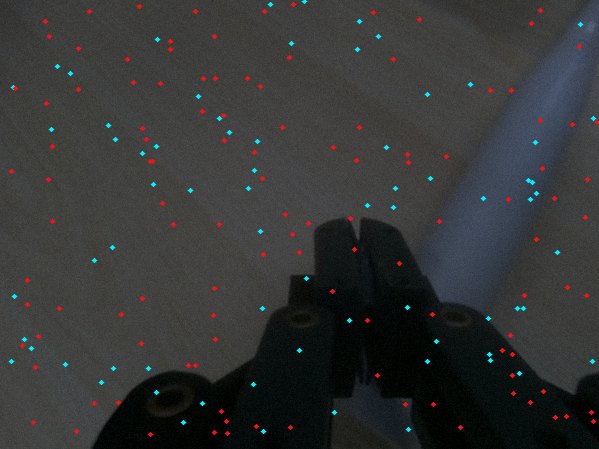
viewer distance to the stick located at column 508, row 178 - 13.1 cm
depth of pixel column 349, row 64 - 17.6 cm
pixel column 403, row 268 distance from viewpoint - 7.9 cm
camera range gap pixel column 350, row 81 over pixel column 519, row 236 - 4.6 cm
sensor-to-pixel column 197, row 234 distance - 14.6 cm
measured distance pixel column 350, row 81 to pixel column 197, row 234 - 9.0 cm
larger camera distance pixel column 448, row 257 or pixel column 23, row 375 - Pixel column 23, row 375
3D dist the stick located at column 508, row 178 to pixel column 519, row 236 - 2.0 cm
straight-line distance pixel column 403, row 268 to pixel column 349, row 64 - 12.4 cm
